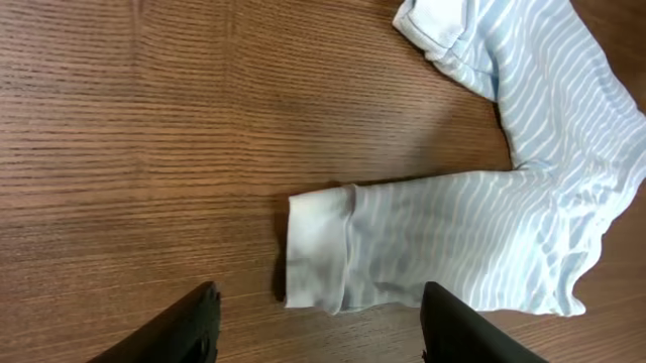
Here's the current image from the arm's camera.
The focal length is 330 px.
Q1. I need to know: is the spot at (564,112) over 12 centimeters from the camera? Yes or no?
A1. yes

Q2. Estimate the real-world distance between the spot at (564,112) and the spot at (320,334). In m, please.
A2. 0.243 meters

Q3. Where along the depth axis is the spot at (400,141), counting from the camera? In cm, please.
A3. 19.5 centimeters

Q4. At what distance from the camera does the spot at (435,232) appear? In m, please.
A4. 0.221 meters

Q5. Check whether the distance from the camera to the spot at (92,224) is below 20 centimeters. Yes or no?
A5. yes

